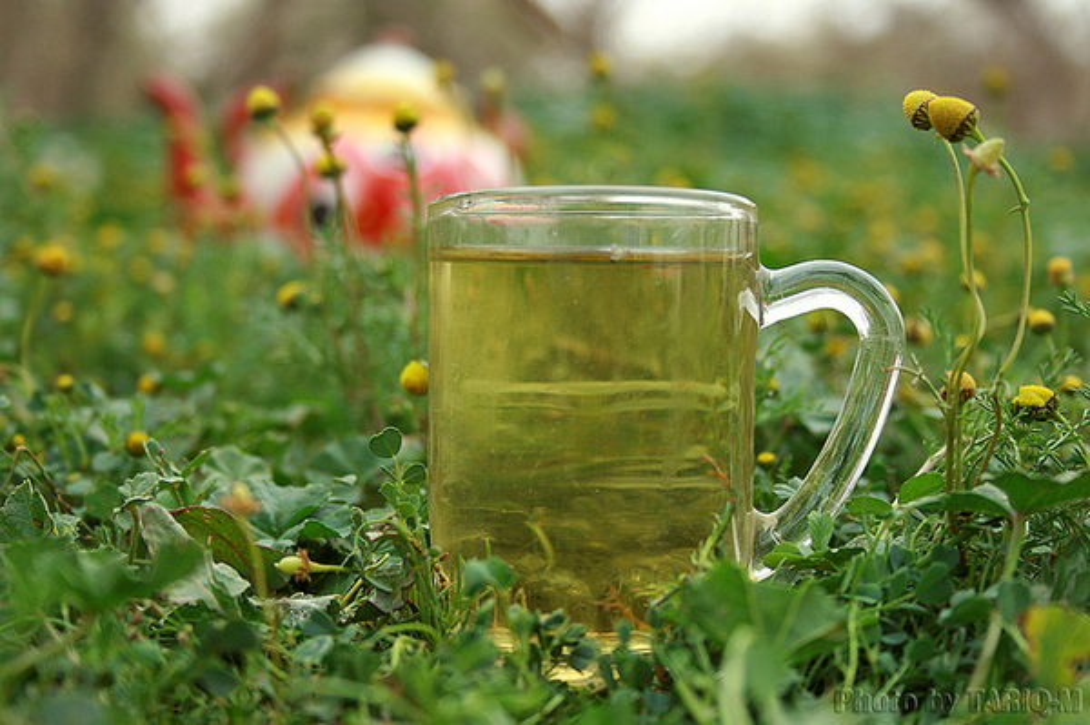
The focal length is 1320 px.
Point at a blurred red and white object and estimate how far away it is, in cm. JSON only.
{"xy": [355, 144], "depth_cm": 71.0}
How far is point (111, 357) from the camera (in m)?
0.607
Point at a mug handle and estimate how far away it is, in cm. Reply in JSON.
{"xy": [860, 387], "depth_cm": 32.5}
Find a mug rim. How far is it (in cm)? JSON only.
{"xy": [593, 202], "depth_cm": 30.0}
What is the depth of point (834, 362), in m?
0.468
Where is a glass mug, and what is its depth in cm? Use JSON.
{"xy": [620, 386], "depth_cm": 30.1}
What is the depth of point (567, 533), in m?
0.304
